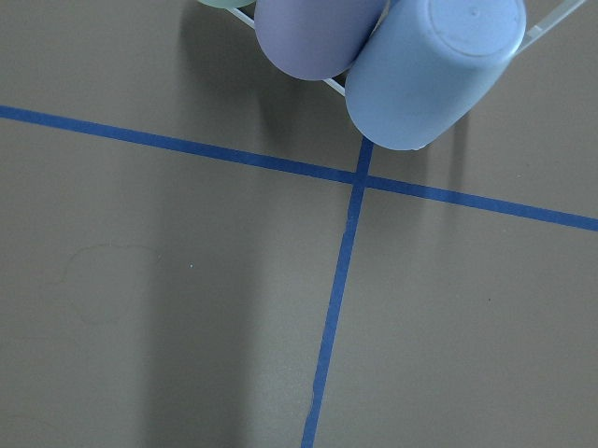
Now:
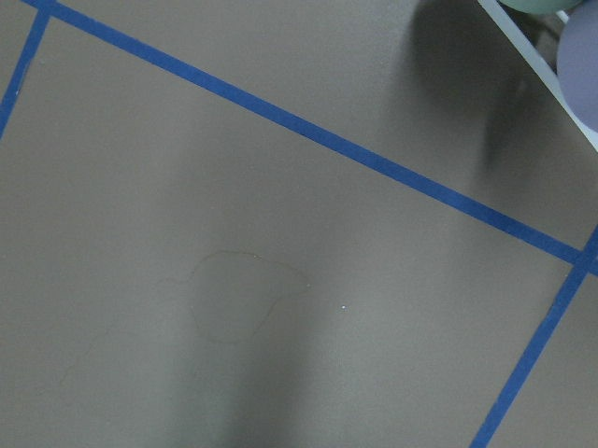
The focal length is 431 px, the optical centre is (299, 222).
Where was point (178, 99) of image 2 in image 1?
[18, 137]
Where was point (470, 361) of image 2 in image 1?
[300, 280]
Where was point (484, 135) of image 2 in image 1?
[258, 105]
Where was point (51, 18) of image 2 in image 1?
out of view
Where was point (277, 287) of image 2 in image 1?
[135, 265]
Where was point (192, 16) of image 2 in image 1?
[13, 70]
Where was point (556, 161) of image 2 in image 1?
[315, 110]
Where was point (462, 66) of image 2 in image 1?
[226, 58]
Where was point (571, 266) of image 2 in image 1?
[351, 186]
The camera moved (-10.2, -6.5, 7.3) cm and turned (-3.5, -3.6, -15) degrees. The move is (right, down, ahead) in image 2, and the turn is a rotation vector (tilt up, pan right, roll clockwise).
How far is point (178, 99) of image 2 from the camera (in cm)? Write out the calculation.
Match in image 1: (18, 137)
Lens distortion: small
Without the rotation = (18, 137) rotated by (3.5, 3.6, 15) degrees = (84, 48)
Parallax in x = 84 - 178 = -94 px
Pixels from centre = 84 - 299 = -215 px
Depth = (focal length * move right - pixels from centre * move ahead) / parallax = (431 * (-10.2) - (-215) * 7.3) / (-94) = (-4396.2 - (-1569.5)) / (-94) = -2826.7 / (-94) = 30.1 cm
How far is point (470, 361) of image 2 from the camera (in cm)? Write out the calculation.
Match in image 1: (300, 280)
Lens distortion: small
Without the rotation = (300, 280) rotated by (3.5, 3.6, 15) degrees = (315, 256)
Parallax in x = 315 - 470 = -155 px
Pixels from centre = 315 - 299 = 16 px
Depth = (focal length * move right - pixels from centre * move ahead) / parallax = (431 * (-10.2) - 16 * 7.3) / (-155) = (-4396.2 - 116.8) / (-155) = -4513 / (-155) = 29.1 cm
